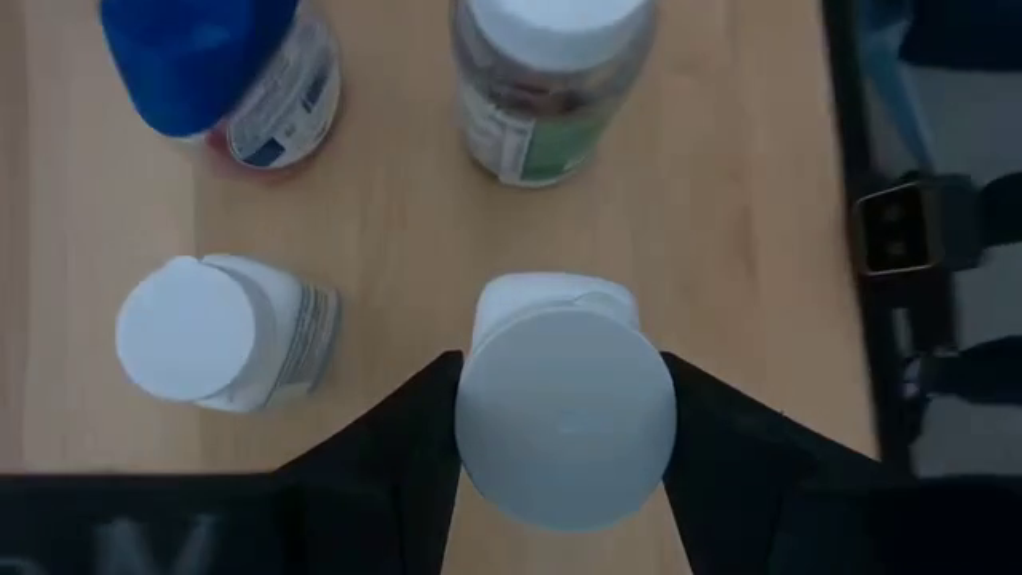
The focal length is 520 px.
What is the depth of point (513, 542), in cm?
23.2
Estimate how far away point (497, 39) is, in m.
0.136
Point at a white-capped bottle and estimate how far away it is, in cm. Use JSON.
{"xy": [562, 419], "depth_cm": 9.2}
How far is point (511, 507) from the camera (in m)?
0.093
